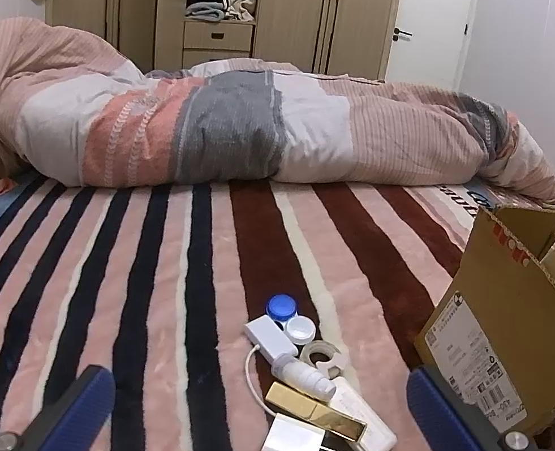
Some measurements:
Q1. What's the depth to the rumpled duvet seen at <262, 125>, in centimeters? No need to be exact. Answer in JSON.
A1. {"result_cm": 58}

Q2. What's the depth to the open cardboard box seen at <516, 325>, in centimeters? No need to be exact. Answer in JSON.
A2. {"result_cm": 20}

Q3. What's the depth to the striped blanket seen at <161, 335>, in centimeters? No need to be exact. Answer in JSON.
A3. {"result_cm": 32}

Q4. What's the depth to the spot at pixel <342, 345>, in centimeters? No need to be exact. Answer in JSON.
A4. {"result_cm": 34}

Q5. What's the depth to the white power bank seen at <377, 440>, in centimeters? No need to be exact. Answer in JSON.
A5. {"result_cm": 24}

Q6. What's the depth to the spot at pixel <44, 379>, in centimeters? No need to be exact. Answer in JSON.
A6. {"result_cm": 25}

